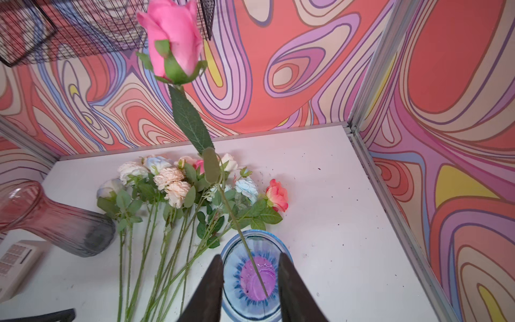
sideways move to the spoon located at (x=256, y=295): No spoon in this image
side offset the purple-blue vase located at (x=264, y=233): Right: 2.7 cm
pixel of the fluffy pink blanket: Can't see any fluffy pink blanket
